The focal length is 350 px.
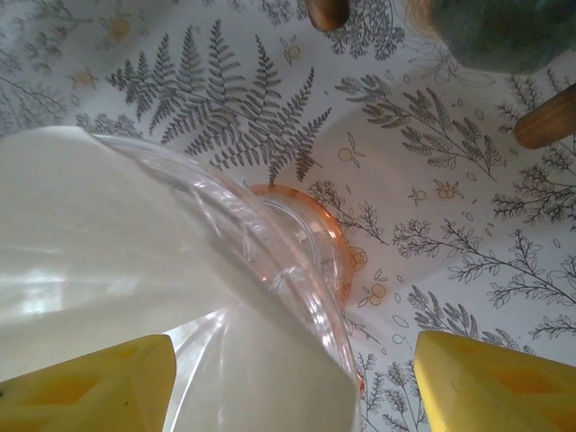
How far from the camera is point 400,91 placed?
0.21m

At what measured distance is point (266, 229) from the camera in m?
0.23

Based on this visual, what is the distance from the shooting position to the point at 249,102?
22.9 centimetres

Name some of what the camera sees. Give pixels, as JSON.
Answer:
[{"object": "filter", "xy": [91, 234]}]

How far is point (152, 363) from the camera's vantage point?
80 mm

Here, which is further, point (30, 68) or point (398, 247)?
point (30, 68)

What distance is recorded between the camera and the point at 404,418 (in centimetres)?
21.9

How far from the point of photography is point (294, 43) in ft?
0.73

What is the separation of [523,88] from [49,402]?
251mm

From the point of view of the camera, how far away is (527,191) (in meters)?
0.20

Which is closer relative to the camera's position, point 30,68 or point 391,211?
point 391,211

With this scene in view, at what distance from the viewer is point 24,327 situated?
0.24 m

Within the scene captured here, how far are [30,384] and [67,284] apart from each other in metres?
0.21

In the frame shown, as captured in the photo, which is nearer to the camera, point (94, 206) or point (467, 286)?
point (467, 286)

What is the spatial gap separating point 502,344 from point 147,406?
209 mm

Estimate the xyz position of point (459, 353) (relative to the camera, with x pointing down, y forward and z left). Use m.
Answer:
(0.030, 0.076, -0.037)

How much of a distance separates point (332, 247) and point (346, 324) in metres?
0.05

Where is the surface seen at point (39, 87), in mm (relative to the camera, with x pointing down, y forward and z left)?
(-94, 255, 185)
